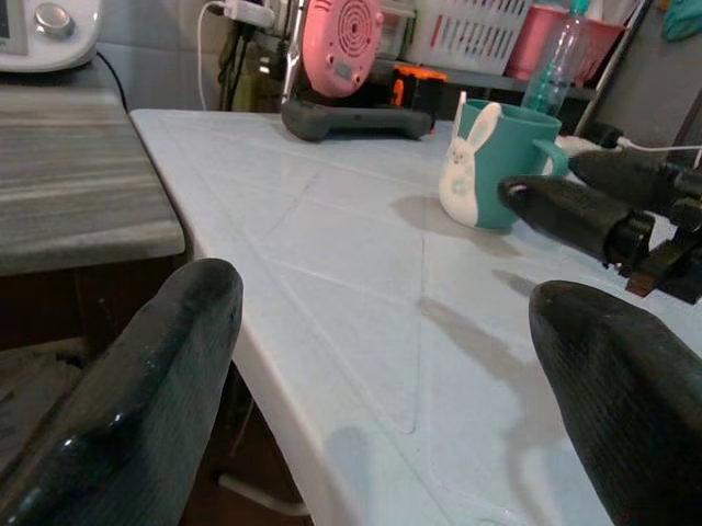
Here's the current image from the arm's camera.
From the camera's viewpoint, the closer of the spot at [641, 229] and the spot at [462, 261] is the spot at [641, 229].
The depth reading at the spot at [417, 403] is 19.3 cm.
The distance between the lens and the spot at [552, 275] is 32.6 cm.
